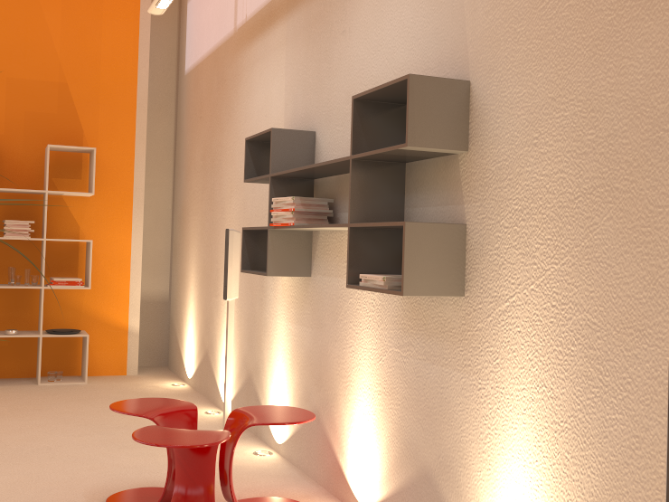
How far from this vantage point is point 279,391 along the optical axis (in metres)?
4.75

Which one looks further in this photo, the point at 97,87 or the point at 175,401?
the point at 97,87

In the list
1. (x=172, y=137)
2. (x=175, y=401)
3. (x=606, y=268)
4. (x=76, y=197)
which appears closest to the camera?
(x=606, y=268)

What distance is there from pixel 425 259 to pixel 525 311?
42cm

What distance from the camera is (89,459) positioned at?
442 cm

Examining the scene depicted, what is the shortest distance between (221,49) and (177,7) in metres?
1.94

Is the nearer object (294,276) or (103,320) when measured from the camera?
(294,276)

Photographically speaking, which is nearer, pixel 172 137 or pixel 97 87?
pixel 97 87

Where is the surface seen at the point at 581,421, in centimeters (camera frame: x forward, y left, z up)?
(237, -71, -49)

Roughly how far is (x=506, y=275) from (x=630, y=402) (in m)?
0.65

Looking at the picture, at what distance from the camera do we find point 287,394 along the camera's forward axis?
4.62 meters

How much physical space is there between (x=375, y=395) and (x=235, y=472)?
1145mm

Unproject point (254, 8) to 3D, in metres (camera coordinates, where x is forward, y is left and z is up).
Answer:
(5.44, 0.55, 1.66)

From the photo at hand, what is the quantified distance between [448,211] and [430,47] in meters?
0.68

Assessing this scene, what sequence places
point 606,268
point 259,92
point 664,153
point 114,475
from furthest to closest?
point 259,92
point 114,475
point 606,268
point 664,153

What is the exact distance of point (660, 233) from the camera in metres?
2.11

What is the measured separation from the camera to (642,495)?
2157 millimetres

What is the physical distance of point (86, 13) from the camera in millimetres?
7019

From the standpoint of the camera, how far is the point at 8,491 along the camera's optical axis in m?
3.81

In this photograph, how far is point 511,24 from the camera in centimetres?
273

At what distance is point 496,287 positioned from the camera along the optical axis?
109 inches

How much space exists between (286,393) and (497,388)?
210 cm

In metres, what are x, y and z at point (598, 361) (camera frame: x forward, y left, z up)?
(2.31, -0.74, -0.31)
